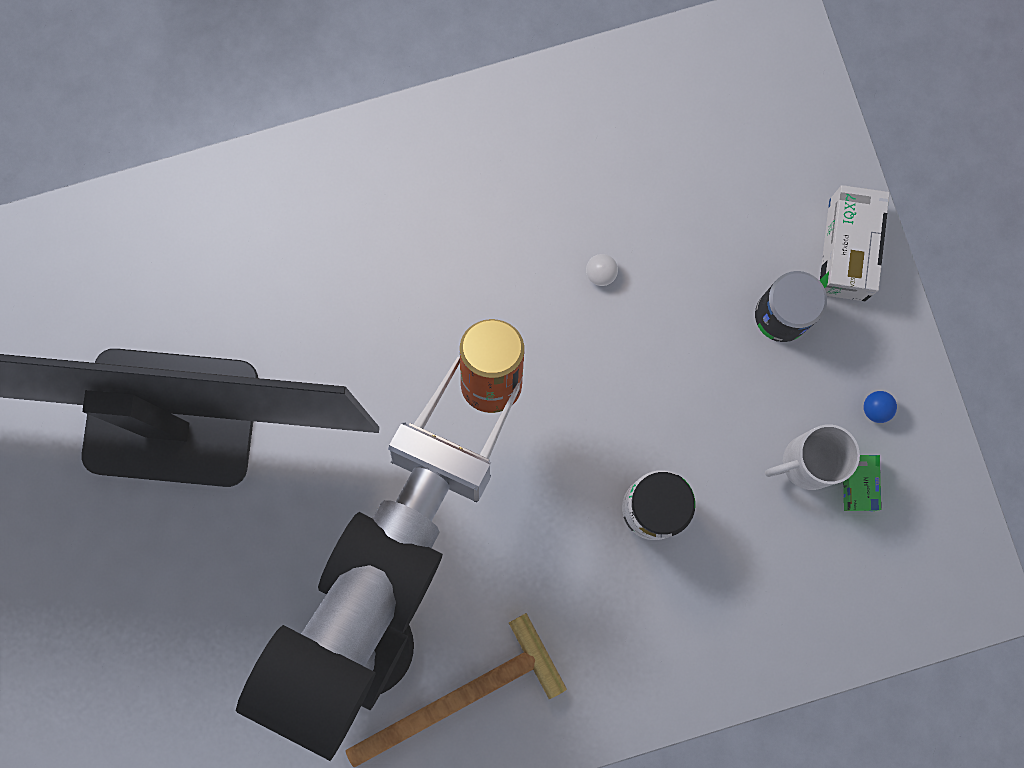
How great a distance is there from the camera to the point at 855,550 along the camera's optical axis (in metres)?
1.792

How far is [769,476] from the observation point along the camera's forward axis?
1.746 m

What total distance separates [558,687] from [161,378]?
674 mm

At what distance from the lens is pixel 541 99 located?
1.883m

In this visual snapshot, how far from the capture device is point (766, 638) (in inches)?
69.91

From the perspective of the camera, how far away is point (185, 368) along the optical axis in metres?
1.818

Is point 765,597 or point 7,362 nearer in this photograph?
point 7,362

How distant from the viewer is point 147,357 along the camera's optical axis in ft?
5.971

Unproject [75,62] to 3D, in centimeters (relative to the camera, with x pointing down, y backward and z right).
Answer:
(-63.9, -271.1, -86.8)

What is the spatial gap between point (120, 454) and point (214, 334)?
0.201 metres

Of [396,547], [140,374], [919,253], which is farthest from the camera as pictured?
[919,253]

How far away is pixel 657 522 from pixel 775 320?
0.304 m

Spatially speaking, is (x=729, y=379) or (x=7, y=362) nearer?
(x=7, y=362)

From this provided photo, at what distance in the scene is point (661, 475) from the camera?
168.4 cm

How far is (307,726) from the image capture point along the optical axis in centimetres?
130.5

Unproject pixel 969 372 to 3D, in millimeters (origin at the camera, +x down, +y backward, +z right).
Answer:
(-22, -2619, 879)

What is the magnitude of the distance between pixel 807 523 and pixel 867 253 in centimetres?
36.2
